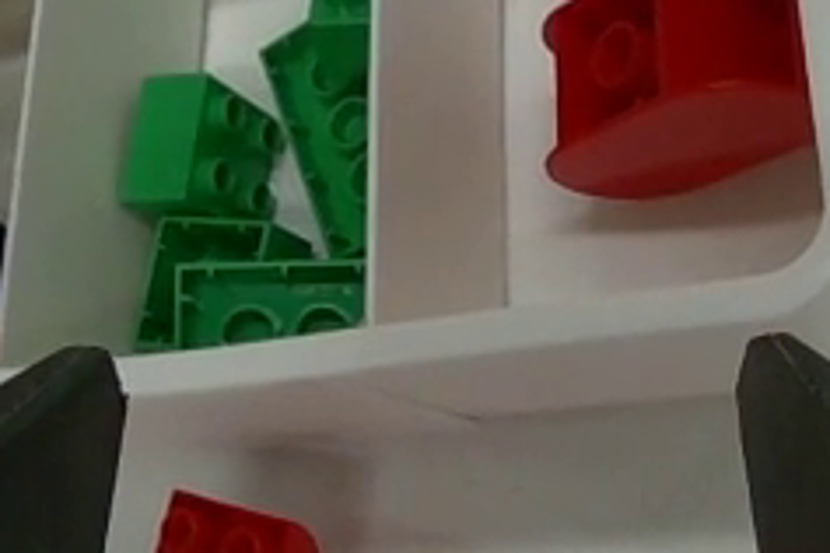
Dragging the mouse pointer from the red block at [684, 92] to the green brick at [201, 145] in this image, which way would it move, right or left? Answer: Left.
Suppose the green brick at [201, 145] gets flicked horizontally so it leaves the picture as soon as possible. Does it go left or right? Answer: Left.
